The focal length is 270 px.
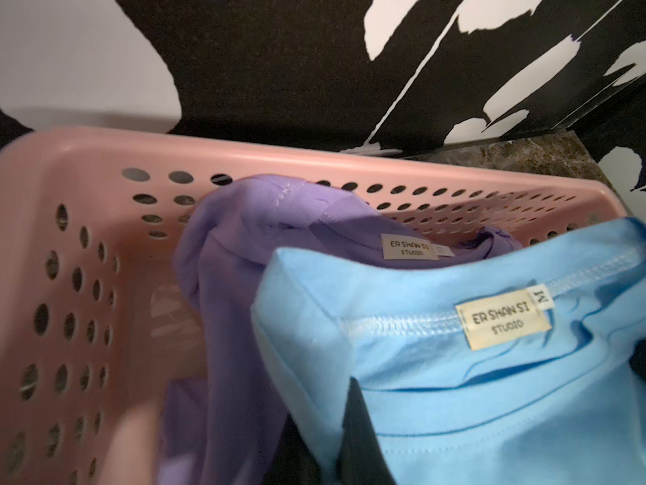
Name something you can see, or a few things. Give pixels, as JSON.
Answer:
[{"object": "lilac t-shirt", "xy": [241, 235]}]

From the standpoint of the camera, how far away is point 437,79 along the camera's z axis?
204 millimetres

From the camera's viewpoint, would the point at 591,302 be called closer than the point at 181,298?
Yes

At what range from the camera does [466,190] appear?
16.2 cm

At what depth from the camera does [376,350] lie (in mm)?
102

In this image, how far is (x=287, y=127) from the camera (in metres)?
0.187

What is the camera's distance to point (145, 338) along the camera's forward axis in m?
0.138

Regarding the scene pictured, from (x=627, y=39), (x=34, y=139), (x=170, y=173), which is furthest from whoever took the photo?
(x=627, y=39)

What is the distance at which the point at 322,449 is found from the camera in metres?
0.065

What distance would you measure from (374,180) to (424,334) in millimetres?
71

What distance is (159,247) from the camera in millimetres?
148

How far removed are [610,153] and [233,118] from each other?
60.4 centimetres

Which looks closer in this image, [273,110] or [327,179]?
[327,179]

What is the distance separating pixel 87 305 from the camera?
0.335 feet

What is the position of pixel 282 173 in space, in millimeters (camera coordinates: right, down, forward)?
(-18, -29, 120)

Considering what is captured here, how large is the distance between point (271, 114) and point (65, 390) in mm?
153

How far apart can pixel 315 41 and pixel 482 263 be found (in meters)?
0.131

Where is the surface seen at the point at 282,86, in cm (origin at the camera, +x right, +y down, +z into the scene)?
(-2.3, -8.5, 15.7)
